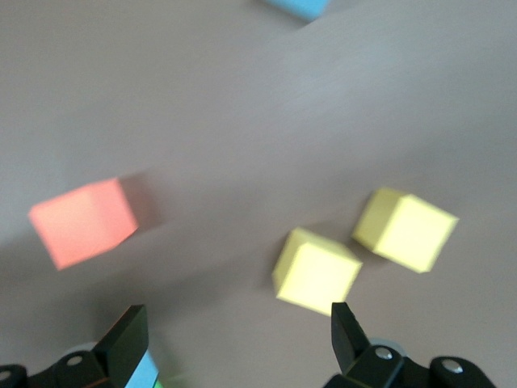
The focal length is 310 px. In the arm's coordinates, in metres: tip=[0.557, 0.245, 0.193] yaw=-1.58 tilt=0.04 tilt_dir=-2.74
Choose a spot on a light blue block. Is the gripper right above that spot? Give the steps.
Light blue block: at (144, 376)
Going straight down, the gripper lands at: (246, 221)
Gap right in the image ≈ -0.124 m
Gap up in the image ≈ -0.180 m
Image right, in the arm's axes = (cos(yaw), sin(yaw)) = (cos(-1.58), sin(-1.58)) = (-0.009, -1.000)
Image up, in the arm's axes = (-sin(yaw), cos(yaw)) = (1.000, -0.009)
Move = gap right * image right + gap up * image up = -0.124 * (-0.009, -1.000) + (-0.180) * (1.000, -0.009) = (-0.179, 0.126) m
Target = tip + move = (0.557, 0.245) + (-0.179, 0.126) = (0.378, 0.371) m
Length of the move = sqrt((-0.179)^2 + 0.126^2) = 0.219 m
Lined up (within 0.02 m)? 0.219 >= 0.02, so no
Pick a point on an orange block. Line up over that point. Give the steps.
Orange block: at (81, 224)
Going straight down, the gripper lands at: (246, 221)
Gap right in the image ≈ -0.154 m
Gap up in the image ≈ 0.015 m
Image right, in the arm's axes = (cos(yaw), sin(yaw)) = (cos(-1.58), sin(-1.58)) = (-0.009, -1.000)
Image up, in the arm's axes = (-sin(yaw), cos(yaw)) = (1.000, -0.009)
Move = gap right * image right + gap up * image up = -0.154 * (-0.009, -1.000) + 0.015 * (1.000, -0.009) = (0.016, 0.154) m
Target = tip + move = (0.557, 0.245) + (0.016, 0.154) = (0.573, 0.399) m
Length of the move = sqrt(0.016^2 + 0.154^2) = 0.155 m
Lined up before moving (within 0.02 m)? 0.155 >= 0.02, so no
